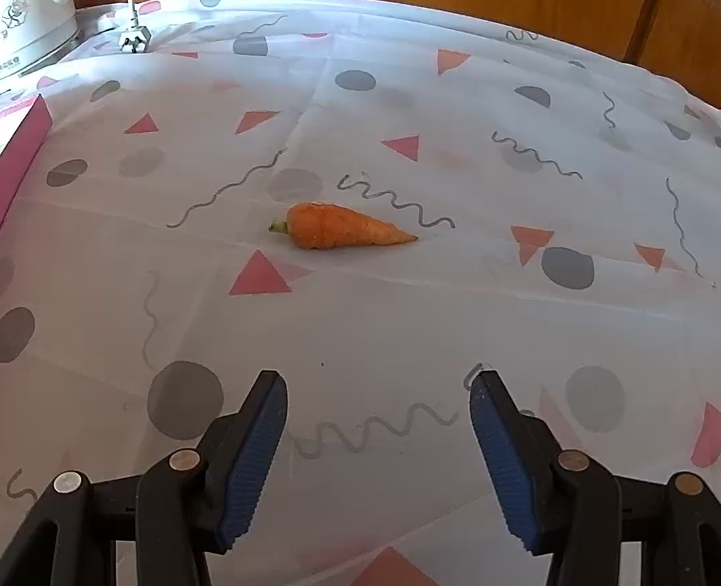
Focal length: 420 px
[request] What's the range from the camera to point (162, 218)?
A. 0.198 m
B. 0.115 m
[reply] A
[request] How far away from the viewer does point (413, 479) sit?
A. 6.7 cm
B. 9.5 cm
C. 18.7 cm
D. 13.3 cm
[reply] D
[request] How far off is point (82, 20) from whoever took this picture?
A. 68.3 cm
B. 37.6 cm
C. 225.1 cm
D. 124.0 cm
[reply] B
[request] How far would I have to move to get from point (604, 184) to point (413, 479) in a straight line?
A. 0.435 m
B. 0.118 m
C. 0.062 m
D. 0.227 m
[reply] D
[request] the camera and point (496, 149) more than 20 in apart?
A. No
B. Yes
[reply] A
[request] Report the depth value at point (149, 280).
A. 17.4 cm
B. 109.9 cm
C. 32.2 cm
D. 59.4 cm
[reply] A
